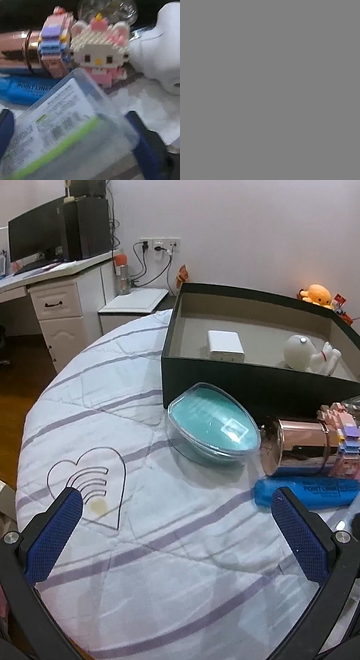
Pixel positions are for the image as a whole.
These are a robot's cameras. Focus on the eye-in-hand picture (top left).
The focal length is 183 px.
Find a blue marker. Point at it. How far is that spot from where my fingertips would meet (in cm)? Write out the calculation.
Where the fingertips would meet: at (69, 117), depth ≈ 12.9 cm
Blue marker: at (24, 90), depth ≈ 15.5 cm
Forward = object depth − fingertip depth = 15.5 − 12.9 = 2.6 cm
Right of the fingertips ≈ -3.9 cm
Down from the fingertips ≈ -1.6 cm
Distance = √(forward² + right² + down²) = √(2.6² + (-3.9)² + (-1.6)²) = 5.0 cm
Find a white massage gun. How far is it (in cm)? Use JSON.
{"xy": [172, 53], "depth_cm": 10.3}
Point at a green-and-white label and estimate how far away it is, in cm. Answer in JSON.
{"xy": [63, 142], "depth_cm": 7.7}
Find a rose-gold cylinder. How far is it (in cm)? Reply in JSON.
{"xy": [15, 53], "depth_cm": 15.4}
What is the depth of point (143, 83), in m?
0.140
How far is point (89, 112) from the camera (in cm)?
8.1
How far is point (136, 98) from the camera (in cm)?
13.4
